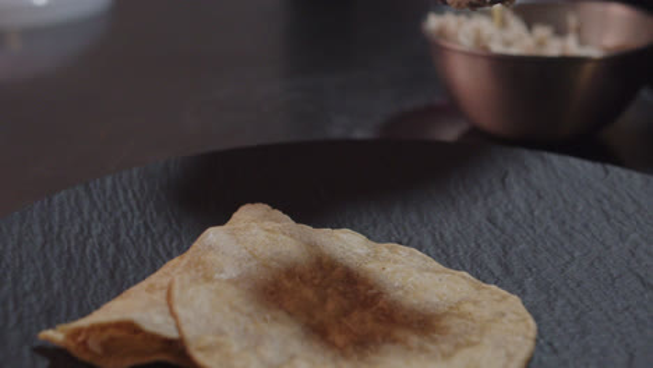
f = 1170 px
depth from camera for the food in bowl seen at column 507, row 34 The depth is 61.2 cm.
